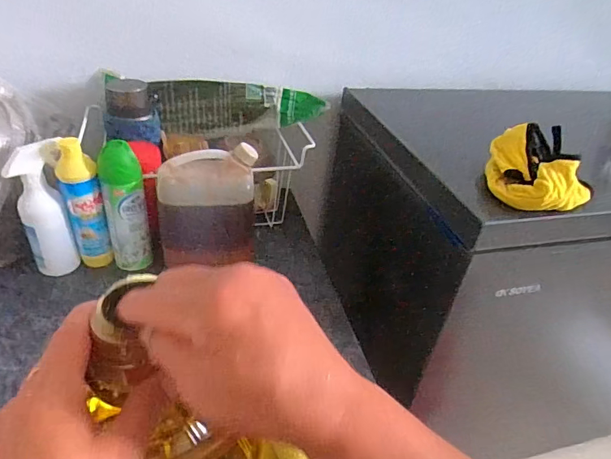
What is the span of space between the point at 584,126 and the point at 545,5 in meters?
0.419

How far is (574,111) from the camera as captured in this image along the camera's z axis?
4.292 feet

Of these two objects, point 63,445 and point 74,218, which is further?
point 74,218

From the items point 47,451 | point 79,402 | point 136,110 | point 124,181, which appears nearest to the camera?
point 47,451

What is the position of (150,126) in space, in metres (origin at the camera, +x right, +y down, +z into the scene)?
(-0.303, -0.201, 0.858)

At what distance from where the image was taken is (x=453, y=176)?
1271 millimetres

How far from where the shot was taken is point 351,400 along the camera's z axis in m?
0.196

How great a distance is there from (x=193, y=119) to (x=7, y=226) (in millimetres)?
402

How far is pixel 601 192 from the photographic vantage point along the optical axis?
1.680 m

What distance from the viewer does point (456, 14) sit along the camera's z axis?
3.976 ft

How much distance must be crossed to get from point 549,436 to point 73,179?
1.584 m

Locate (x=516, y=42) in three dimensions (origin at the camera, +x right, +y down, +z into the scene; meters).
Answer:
(0.568, -0.501, 1.186)

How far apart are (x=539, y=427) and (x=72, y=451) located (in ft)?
5.399

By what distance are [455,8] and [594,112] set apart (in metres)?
0.564

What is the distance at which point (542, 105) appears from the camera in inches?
49.36

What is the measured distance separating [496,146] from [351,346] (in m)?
0.388

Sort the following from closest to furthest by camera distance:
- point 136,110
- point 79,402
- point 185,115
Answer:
point 79,402
point 136,110
point 185,115

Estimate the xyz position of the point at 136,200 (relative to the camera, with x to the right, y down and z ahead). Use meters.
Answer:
(-0.277, -0.047, 0.716)

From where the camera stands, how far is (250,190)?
2.411ft

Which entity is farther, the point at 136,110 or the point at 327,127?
the point at 327,127

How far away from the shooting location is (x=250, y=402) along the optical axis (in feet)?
0.590

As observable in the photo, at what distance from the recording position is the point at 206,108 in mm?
935
